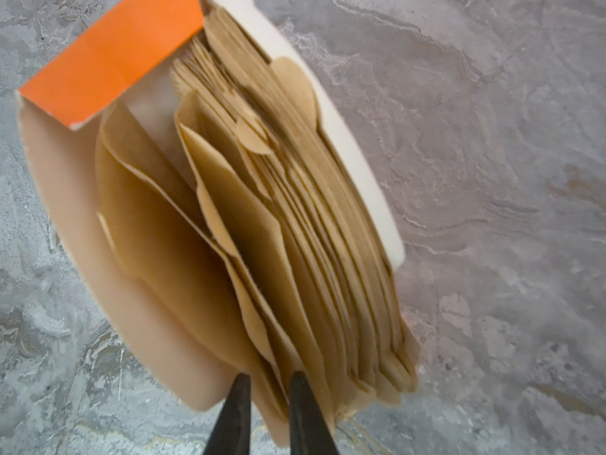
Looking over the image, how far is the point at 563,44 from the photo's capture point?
157mm

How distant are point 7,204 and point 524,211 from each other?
0.364 m

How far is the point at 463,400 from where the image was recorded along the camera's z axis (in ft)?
0.441

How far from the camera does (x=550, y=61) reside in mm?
156

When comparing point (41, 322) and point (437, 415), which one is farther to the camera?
point (41, 322)

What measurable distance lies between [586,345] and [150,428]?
20.4 centimetres

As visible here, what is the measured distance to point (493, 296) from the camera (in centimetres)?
14.0

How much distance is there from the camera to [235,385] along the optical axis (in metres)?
0.086

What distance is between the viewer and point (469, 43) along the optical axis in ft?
0.549

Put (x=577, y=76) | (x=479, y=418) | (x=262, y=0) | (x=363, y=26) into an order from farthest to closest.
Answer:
(x=262, y=0) > (x=363, y=26) > (x=577, y=76) > (x=479, y=418)

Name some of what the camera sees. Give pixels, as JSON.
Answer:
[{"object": "coffee filter", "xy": [250, 242]}]

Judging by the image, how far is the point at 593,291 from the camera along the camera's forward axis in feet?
0.439

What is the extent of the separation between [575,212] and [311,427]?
140 mm

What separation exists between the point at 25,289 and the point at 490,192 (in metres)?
0.306

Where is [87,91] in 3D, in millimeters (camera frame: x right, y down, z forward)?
(-52, -31, 66)

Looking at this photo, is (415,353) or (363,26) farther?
(363,26)

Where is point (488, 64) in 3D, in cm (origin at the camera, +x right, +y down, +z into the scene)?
(9.3, -7.8, 16.3)

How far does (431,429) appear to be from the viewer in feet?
0.441
